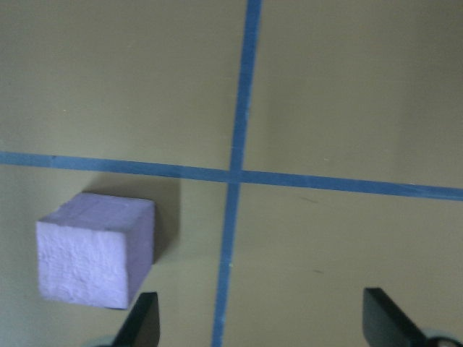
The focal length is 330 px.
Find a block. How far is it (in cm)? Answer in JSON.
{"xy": [98, 250], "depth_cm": 20.4}
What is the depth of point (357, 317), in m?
0.288
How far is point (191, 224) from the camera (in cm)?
26.7
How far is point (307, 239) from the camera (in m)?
0.268
